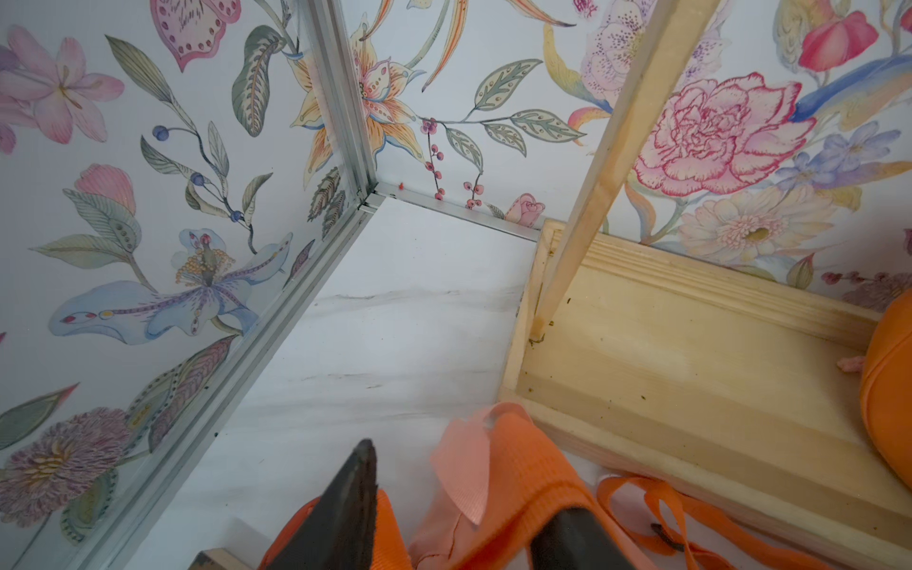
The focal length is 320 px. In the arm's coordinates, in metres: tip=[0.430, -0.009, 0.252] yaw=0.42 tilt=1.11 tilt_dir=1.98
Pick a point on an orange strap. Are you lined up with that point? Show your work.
Orange strap: pixel (524, 472)
Where the gripper would land, going straight down: (445, 509)
Gap right in the image ~ 0.016 m
Gap up in the image ~ -0.007 m, ignoring height (the point only appears above the landing spot because of the viewpoint)
Image right, in the arm's axes = (cos(yaw), sin(yaw)) = (cos(0.42), sin(0.42)) = (0.913, 0.408)
Image up, in the arm's axes = (-sin(yaw), cos(yaw)) = (-0.408, 0.913)
Move = gap right * image right + gap up * image up = 0.016 * (0.913, 0.408) + (-0.007) * (-0.408, 0.913) = (0.017, 0.000) m
Goal = tip + move = (0.430, -0.009) + (0.017, 0.000) = (0.447, -0.009) m
Length of the move = sqrt(0.017**2 + 0.000**2) = 0.017 m
Lined up (within 0.02 m)? 0.017 < 0.02, so yes
